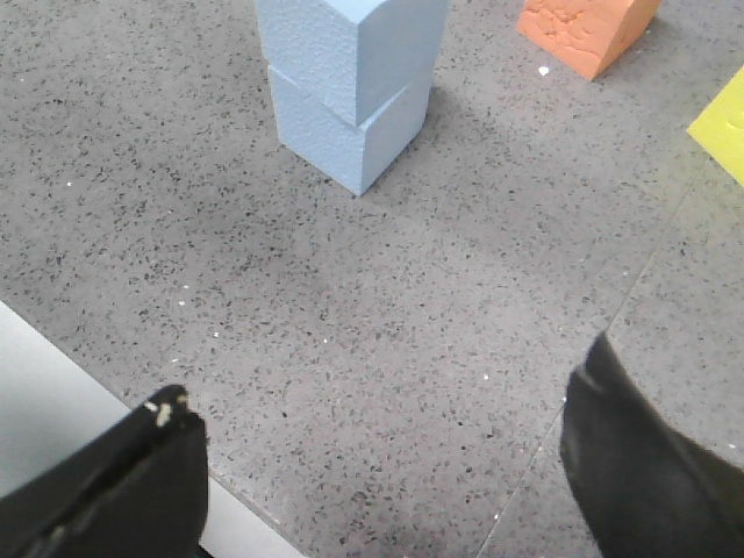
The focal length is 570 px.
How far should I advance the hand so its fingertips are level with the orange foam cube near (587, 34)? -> approx. 263 mm
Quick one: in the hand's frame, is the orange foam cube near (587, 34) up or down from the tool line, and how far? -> up: 79 mm
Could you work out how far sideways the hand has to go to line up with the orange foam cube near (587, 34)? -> right: 122 mm
